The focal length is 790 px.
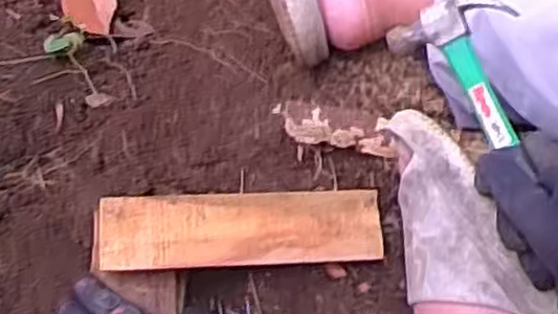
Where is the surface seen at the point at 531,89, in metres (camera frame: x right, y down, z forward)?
(0.210, -0.056, 0.651)

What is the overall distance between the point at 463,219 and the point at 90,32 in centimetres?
60.4

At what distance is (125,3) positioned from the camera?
1.067m

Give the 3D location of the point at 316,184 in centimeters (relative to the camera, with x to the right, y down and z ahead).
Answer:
(3.5, 2.6, 73.1)

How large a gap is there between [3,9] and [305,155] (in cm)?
56.5

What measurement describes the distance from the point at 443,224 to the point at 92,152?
42.9 cm

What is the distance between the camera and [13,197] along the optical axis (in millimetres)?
852

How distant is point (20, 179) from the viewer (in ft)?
2.808

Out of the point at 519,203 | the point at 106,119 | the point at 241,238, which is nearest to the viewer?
the point at 519,203

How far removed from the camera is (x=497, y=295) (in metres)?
0.590

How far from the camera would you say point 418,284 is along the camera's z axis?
0.618 meters

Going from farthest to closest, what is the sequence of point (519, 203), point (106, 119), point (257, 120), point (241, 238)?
point (106, 119) > point (257, 120) > point (241, 238) > point (519, 203)

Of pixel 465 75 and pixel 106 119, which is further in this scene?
pixel 106 119

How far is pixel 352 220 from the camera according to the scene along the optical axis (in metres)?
0.699

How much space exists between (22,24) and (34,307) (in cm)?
44.1

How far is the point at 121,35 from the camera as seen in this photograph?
3.325ft

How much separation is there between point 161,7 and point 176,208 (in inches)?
17.14

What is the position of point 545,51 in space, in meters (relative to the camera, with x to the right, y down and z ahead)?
(0.214, -0.085, 0.628)

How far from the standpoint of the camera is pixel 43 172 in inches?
33.94

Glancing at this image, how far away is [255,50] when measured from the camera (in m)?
0.859

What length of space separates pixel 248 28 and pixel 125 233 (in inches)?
12.37

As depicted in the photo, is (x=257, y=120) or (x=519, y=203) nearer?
(x=519, y=203)

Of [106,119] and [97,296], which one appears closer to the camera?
[97,296]
